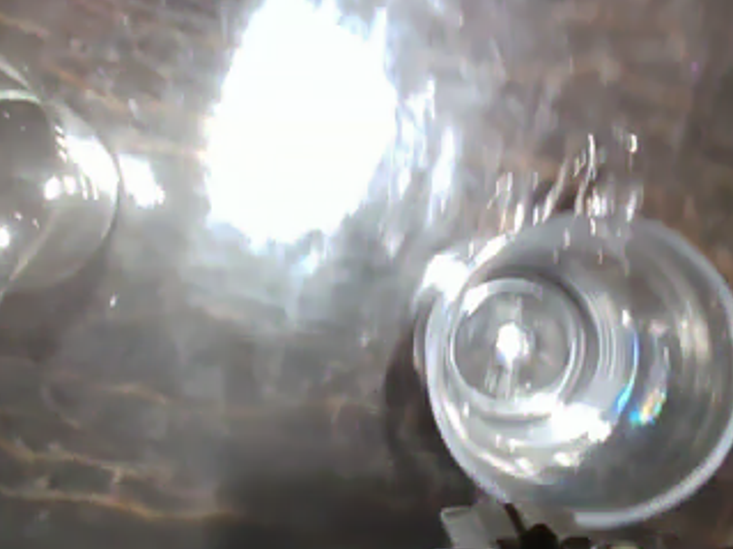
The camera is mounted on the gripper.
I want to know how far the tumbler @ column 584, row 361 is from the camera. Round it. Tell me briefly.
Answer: Estimated at 40 cm.
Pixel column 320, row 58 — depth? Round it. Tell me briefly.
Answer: Maybe 42 cm.
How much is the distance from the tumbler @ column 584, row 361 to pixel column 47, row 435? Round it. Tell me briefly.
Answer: approx 22 cm
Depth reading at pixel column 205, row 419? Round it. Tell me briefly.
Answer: Somewhere near 42 cm.
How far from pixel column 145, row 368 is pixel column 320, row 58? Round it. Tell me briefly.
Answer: It's about 14 cm.
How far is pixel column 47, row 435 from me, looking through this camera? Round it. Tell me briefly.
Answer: Roughly 42 cm from the viewpoint.
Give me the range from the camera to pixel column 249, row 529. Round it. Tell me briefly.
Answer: The camera is 42 cm from pixel column 249, row 529.
